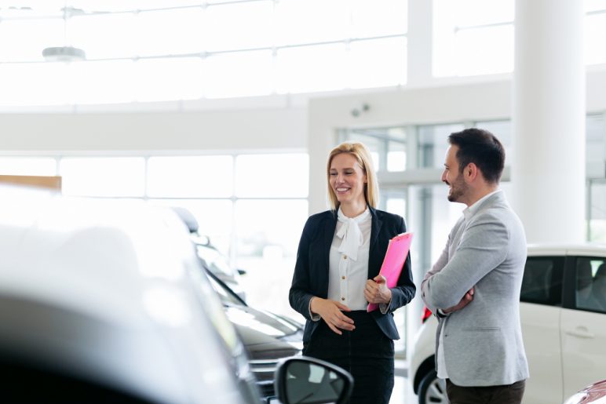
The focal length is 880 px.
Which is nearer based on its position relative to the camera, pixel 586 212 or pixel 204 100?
pixel 586 212

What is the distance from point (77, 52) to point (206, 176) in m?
5.02

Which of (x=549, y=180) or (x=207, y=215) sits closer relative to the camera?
(x=549, y=180)

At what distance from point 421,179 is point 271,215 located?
7285mm

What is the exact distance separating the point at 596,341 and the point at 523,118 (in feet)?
12.6

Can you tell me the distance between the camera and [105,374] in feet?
3.54

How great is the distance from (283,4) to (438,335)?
52.4 ft

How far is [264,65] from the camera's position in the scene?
59.9 ft

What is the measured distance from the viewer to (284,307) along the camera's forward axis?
1853 cm

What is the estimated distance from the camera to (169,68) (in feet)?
62.0

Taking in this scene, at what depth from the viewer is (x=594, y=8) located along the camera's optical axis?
50.8ft

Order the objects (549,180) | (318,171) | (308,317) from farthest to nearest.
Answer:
1. (318,171)
2. (549,180)
3. (308,317)

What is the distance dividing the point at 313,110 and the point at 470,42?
16.7ft

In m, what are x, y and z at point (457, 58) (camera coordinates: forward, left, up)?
(16.27, -2.86, 2.66)

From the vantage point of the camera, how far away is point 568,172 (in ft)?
29.1

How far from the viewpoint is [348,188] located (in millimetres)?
3359

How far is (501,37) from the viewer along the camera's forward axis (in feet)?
52.7

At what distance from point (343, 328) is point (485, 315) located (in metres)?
0.60

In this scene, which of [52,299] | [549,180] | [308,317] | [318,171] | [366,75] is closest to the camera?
[52,299]

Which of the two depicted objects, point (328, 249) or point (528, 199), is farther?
point (528, 199)

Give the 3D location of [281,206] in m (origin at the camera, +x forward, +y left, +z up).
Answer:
(18.13, 0.45, -0.10)

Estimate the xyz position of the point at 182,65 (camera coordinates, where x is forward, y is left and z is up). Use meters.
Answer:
(18.85, 2.57, 2.92)

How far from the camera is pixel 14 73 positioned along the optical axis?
19976 millimetres
